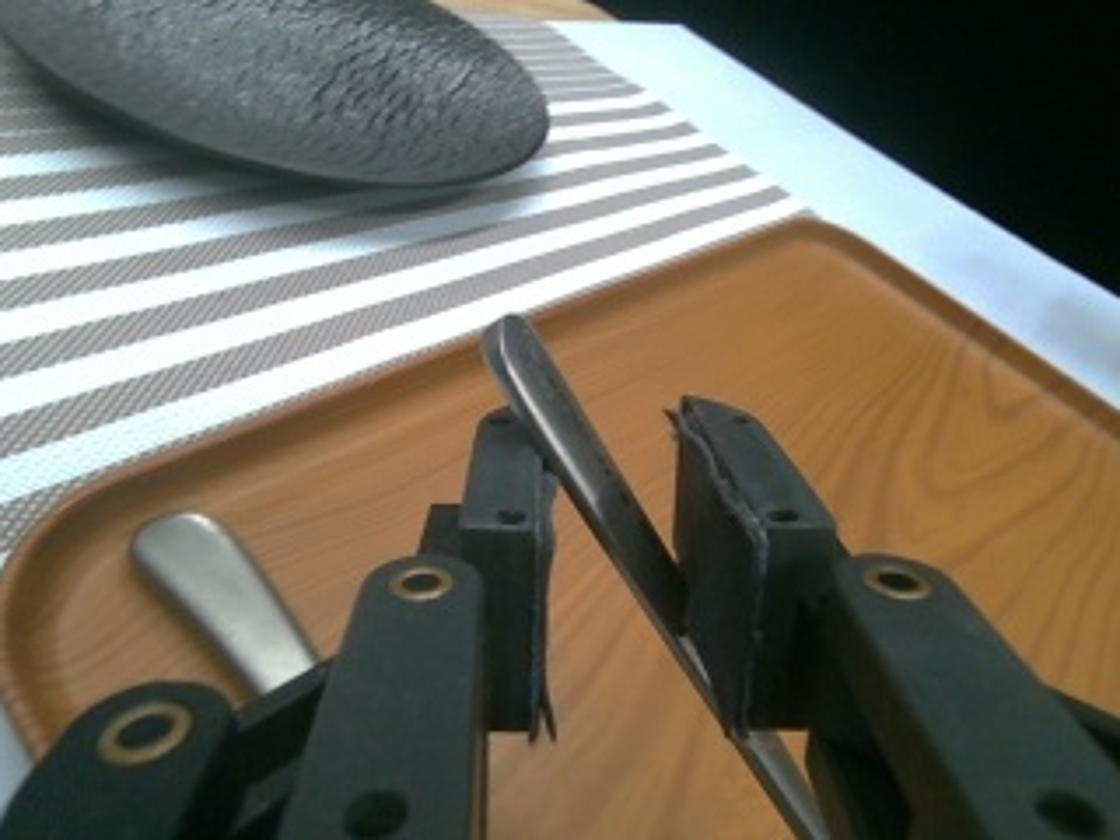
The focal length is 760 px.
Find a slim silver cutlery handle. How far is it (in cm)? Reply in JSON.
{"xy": [190, 554], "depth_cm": 14.8}
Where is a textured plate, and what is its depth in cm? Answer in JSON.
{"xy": [358, 92], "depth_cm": 31.6}
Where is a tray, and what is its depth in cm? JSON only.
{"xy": [978, 467], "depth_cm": 27.5}
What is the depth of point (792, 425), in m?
0.26
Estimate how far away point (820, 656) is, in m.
0.07
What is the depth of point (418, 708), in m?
0.06
